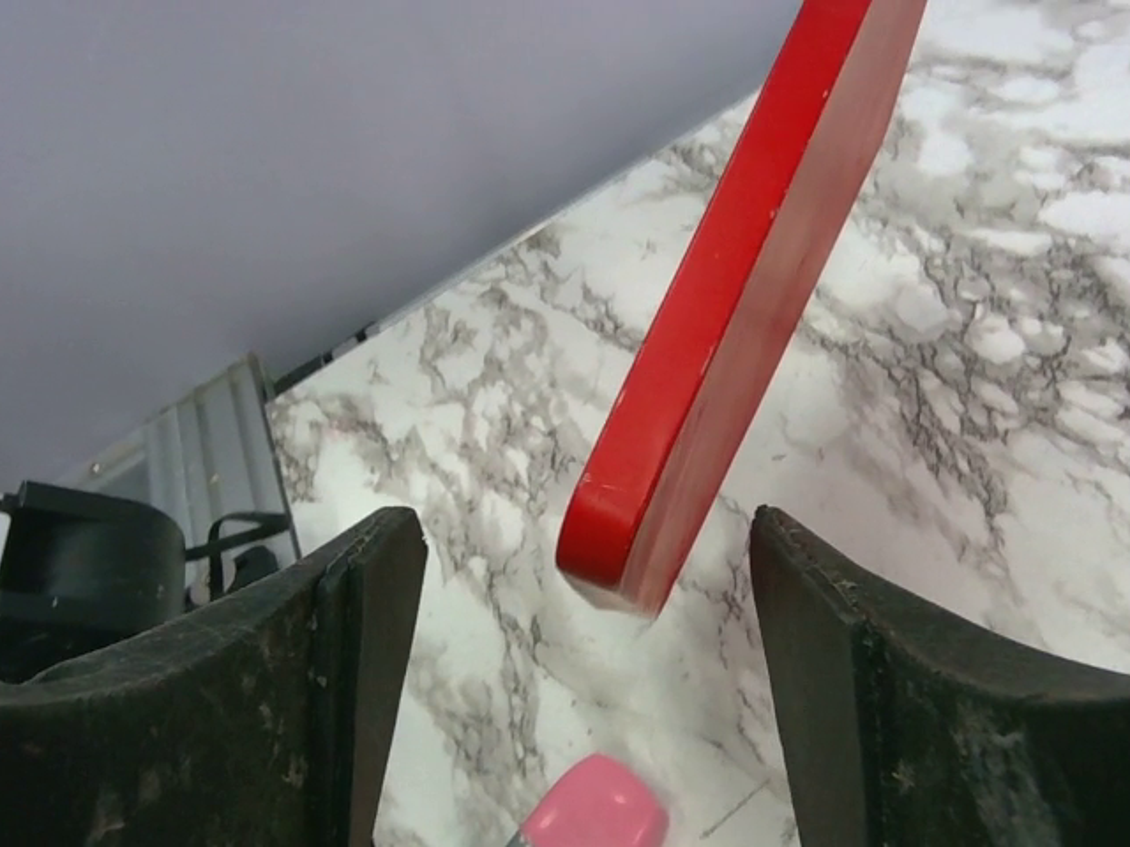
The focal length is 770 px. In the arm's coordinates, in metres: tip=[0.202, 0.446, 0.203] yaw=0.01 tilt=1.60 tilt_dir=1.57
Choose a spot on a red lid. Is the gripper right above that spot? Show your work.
Red lid: at (717, 339)
Going straight down, the gripper lands at: (758, 801)
Gap right in the image ≈ 0.034 m, ignoring height (the point only appears left of the landing spot because of the viewpoint)
Gap up in the image ≈ 0.011 m
Image right, in the arm's axes = (cos(yaw), sin(yaw)) = (cos(0.01), sin(0.01)) = (1.000, 0.010)
Image up, in the arm's axes = (-sin(yaw), cos(yaw)) = (-0.010, 1.000)
Move = gap right × image right + gap up × image up = 0.034 × (1.000, 0.010) + 0.011 × (-0.010, 1.000) = (0.034, 0.011) m
Goal = tip + move = (0.202, 0.446) + (0.034, 0.011) = (0.236, 0.457) m
Distance to move = √(0.034² + 0.011²) = 0.036 m
Lined up (within 0.02 m)? 0.036 ≥ 0.02, so no
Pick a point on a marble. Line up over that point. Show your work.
Marble: at (1049, 431)
Going straight down, the gripper lands at: (758, 801)
Gap right in the image ≈ 0.146 m
Gap up in the image ≈ 0.133 m
Image right, in the arm's axes = (cos(yaw), sin(yaw)) = (cos(0.01), sin(0.01)) = (1.000, 0.010)
Image up, in the arm's axes = (-sin(yaw), cos(yaw)) = (-0.010, 1.000)
Move = gap right × image right + gap up × image up = 0.146 × (1.000, 0.010) + 0.133 × (-0.010, 1.000) = (0.145, 0.134) m
Goal = tip + move = (0.202, 0.446) + (0.145, 0.134) = (0.347, 0.580) m
Distance to move = √(0.145² + 0.134²) = 0.197 m
Lined up before moving (within 0.02 m)? 0.197 ≥ 0.02, so no
